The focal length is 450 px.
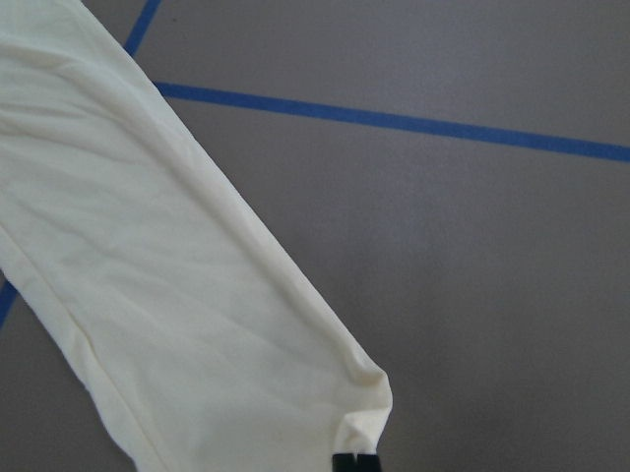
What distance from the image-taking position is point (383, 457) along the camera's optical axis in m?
0.20

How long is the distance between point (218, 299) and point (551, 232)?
0.17 m

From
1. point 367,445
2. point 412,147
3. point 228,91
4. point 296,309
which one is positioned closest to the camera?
point 367,445

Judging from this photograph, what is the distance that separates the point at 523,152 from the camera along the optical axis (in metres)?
0.25

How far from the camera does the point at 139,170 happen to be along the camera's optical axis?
258 mm

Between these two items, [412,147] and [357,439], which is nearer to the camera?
[357,439]

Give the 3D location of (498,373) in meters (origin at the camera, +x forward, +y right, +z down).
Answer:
(0.206, 0.083, 0.063)

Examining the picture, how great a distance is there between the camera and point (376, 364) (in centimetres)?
21.0

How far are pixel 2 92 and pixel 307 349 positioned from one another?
0.26m

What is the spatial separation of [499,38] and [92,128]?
25.5 cm

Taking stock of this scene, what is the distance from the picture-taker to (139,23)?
1.003 feet

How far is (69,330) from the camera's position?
223mm

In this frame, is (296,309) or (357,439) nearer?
(357,439)

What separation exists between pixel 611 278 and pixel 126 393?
23.7cm

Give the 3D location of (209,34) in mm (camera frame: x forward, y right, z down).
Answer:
(298, -70, -131)

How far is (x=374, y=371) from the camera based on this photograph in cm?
20.0

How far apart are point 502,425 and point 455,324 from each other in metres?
0.05

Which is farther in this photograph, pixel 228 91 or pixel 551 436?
pixel 228 91

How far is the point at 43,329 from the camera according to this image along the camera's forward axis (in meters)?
0.22

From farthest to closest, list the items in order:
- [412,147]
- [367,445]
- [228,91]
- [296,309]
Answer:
[228,91]
[412,147]
[296,309]
[367,445]

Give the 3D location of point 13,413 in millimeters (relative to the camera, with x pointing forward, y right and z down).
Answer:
(209, -140, 83)

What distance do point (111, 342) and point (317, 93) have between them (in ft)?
0.58

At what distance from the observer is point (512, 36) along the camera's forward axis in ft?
0.93
